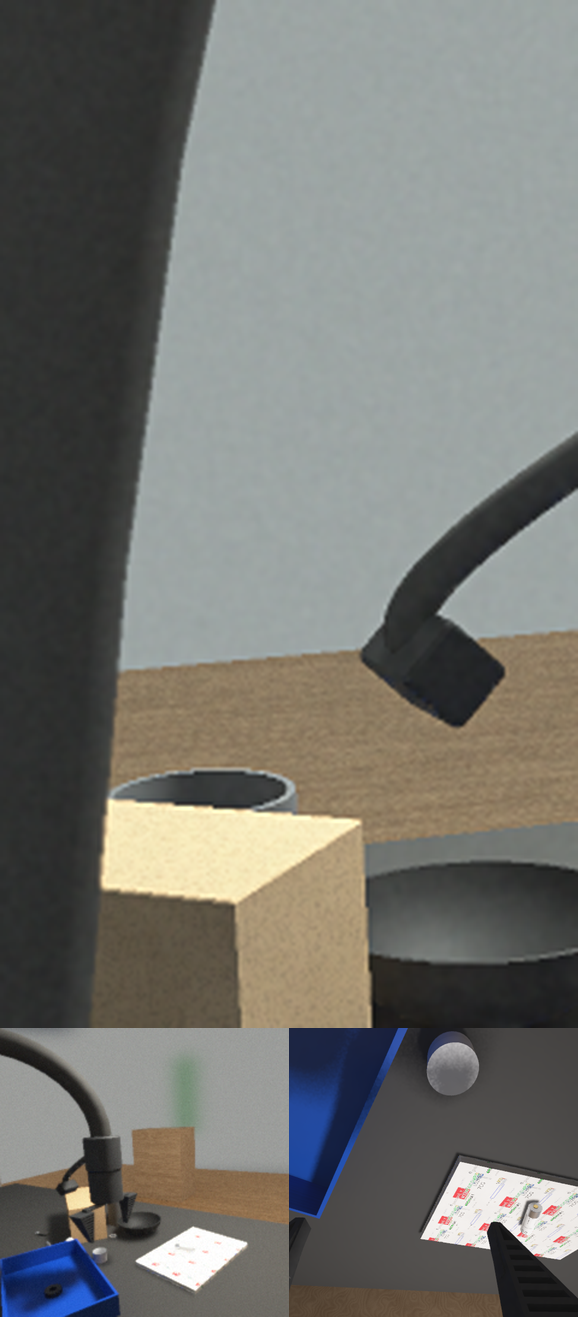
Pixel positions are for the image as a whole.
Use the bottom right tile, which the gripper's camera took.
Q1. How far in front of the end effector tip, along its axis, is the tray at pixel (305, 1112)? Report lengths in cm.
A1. 9.4 cm.

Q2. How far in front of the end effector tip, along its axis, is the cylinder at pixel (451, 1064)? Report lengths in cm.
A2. 7.0 cm.

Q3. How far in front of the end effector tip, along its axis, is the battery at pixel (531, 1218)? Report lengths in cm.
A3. 7.2 cm.

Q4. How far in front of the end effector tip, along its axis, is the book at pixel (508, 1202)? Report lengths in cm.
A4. 8.5 cm.

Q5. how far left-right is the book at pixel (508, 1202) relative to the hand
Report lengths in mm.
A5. Right by 110 mm.

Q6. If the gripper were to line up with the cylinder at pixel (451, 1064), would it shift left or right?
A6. Right.

